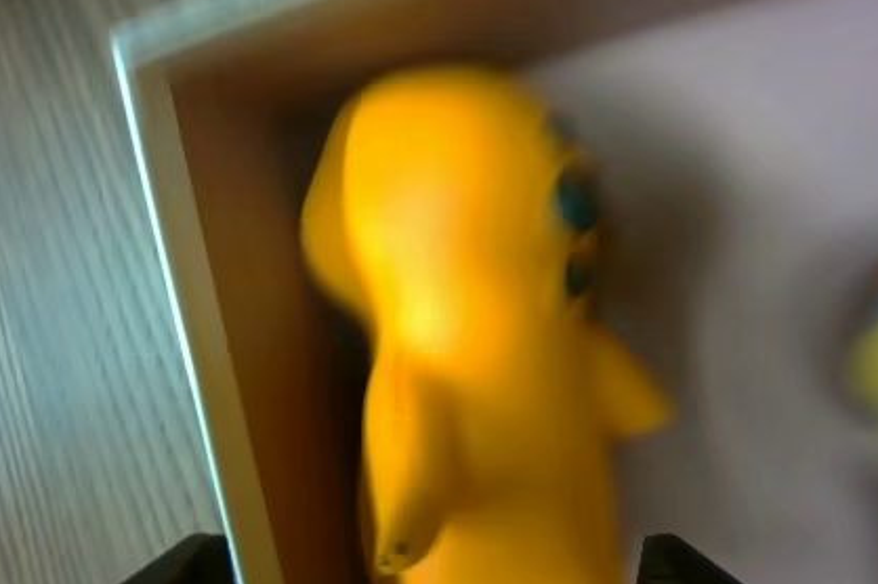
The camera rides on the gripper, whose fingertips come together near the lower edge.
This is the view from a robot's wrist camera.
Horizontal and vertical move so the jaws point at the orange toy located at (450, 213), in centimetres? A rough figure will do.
The offset is 1 centimetre to the right and 4 centimetres up.

